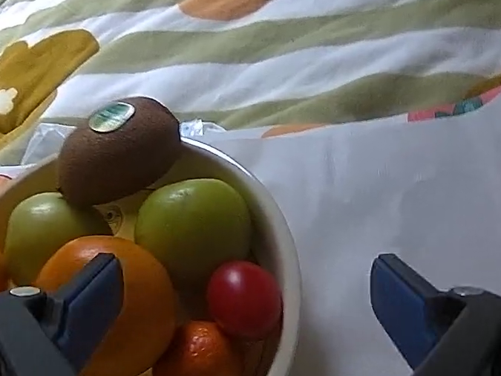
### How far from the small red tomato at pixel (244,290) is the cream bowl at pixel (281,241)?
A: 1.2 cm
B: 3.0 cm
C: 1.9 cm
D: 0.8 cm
B

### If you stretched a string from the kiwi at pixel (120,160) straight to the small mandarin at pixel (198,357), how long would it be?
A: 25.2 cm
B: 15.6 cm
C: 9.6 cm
C

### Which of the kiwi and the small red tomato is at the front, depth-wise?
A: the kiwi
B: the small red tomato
B

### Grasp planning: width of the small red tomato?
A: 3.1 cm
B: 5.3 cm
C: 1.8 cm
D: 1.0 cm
A

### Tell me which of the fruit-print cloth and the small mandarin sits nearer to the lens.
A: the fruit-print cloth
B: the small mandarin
B

